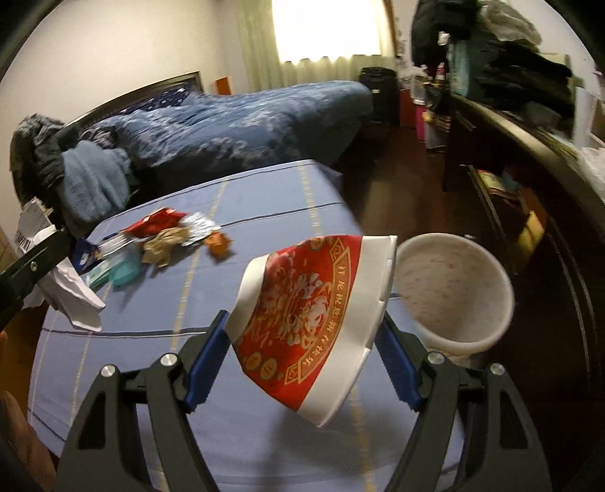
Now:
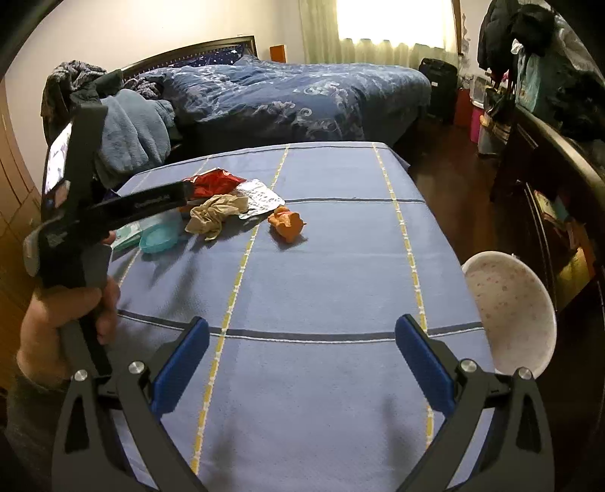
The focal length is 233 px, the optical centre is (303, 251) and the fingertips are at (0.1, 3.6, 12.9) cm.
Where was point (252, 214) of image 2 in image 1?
[193, 241]
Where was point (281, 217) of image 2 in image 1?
[212, 239]
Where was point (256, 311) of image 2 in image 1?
[200, 313]
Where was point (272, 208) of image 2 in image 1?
[210, 233]
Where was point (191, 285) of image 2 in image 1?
[151, 303]
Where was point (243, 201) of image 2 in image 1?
[186, 231]
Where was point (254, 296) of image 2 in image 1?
[198, 302]
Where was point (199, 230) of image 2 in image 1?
[154, 260]
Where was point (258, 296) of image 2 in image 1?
[201, 301]
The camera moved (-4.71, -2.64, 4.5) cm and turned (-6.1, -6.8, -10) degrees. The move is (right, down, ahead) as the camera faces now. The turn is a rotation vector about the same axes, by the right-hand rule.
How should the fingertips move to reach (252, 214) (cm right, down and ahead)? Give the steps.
In image 1: (193, 241)
Lens distortion: too large to triangulate
Estimated depth ~ 24.8 cm
Right of the camera ~ -5.7 cm
Down from the camera ~ -4.0 cm
From the fingertips = (right, down, depth) - fingertips = (-5.7, -4.0, 24.8) - (0.1, 3.6, 12.9) = (-5.8, -7.6, 11.9) cm
Would closing now pinch that exact spot? no
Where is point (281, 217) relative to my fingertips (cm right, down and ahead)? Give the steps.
In image 1: (212, 239)
Lens distortion: too large to triangulate
Estimated depth ~ 22.7 cm
Right of the camera = (x - centre x) * depth / focal length = (281 - 303) * 22.7 / 233 = -2.1 cm
Down from the camera = (y - centre y) * depth / focal length = (217 - 251) * 22.7 / 233 = -3.3 cm
From the fingertips = (right, down, depth) - fingertips = (-2.1, -3.3, 22.7) - (0.1, 3.6, 12.9) = (-2.2, -6.9, 9.8) cm
Would closing now pinch that exact spot? no
